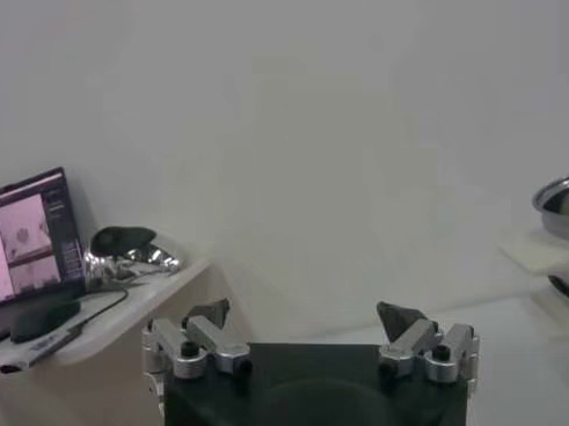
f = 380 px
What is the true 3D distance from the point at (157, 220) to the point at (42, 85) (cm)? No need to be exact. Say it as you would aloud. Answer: thirty-eight centimetres
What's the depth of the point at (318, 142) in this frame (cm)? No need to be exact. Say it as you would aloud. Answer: sixty-nine centimetres
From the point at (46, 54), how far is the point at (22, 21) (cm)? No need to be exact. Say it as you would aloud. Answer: nine centimetres
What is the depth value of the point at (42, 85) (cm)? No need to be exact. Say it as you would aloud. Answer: eighty-one centimetres
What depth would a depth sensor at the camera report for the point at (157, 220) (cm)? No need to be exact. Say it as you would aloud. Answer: seventy-nine centimetres
